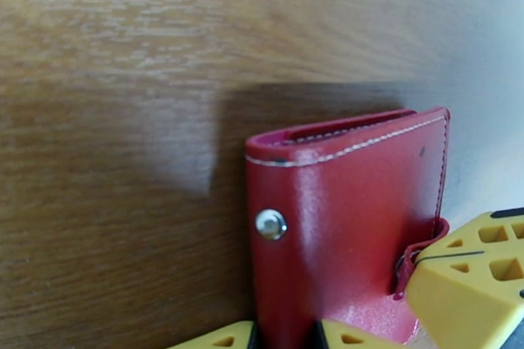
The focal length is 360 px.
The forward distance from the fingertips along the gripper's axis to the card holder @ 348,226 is 7 millimeters.
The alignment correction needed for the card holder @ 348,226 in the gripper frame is 11 millimeters right and 31 millimeters up.
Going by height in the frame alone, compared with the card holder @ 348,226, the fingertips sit lower.
